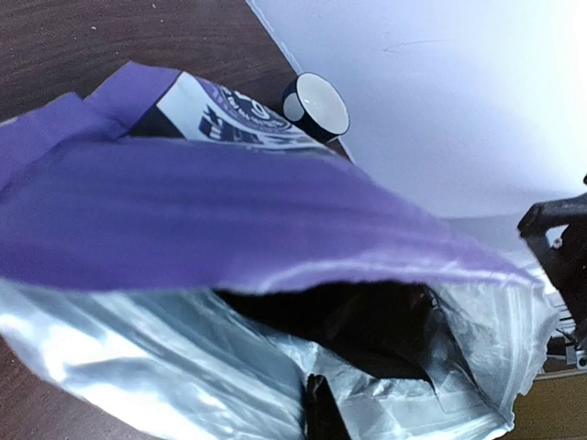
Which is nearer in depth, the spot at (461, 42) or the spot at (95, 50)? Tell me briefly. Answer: The spot at (95, 50), I think.
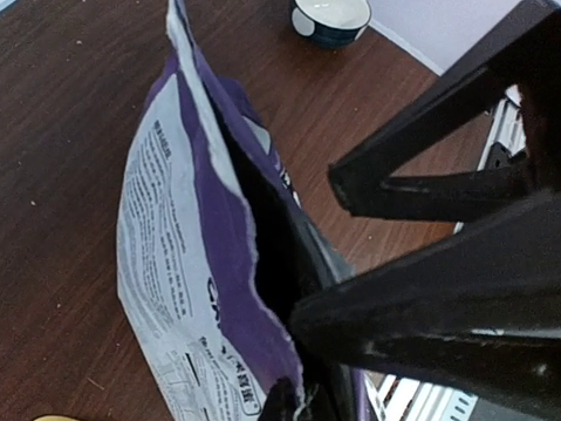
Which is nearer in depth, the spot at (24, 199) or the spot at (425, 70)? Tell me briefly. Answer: The spot at (24, 199), I think.
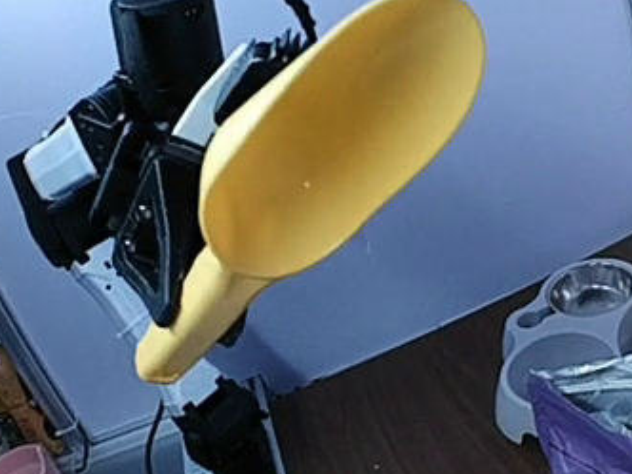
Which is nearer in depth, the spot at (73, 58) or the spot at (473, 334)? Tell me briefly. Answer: The spot at (73, 58), I think.
